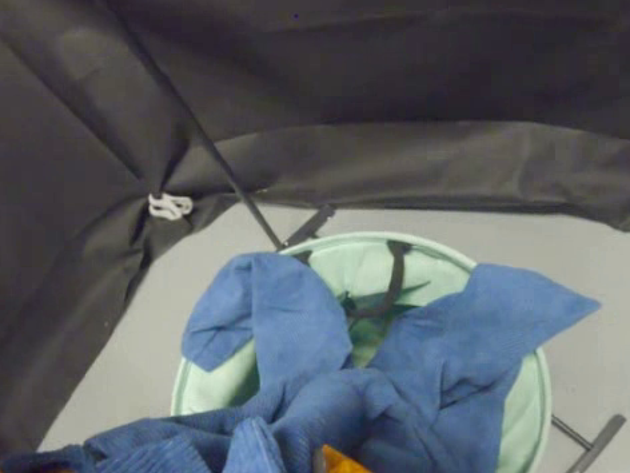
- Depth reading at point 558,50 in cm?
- Close to 57.0 cm.
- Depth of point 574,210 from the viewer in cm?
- 84.5 cm, roughly.
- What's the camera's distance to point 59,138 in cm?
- Roughly 85.7 cm.
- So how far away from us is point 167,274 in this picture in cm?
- Maybe 101.6 cm.
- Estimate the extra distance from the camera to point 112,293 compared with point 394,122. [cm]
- Depth difference is 22.0 cm.
